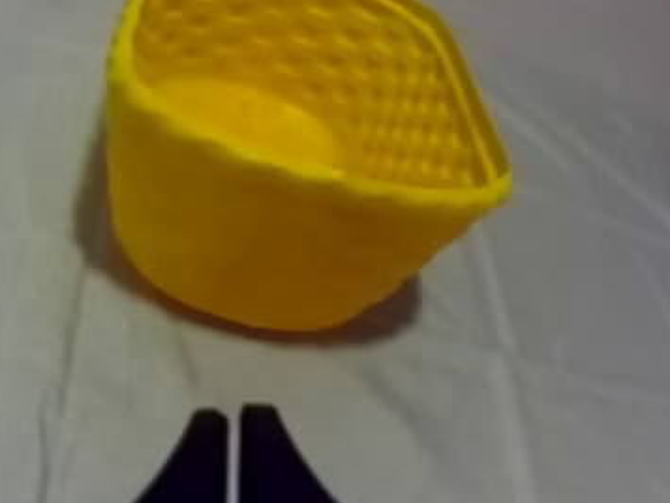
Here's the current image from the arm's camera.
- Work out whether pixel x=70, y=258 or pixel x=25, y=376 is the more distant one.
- Pixel x=70, y=258 is further away.
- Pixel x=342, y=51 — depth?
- Its depth is about 425 mm.
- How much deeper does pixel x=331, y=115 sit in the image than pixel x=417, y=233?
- About 165 mm.
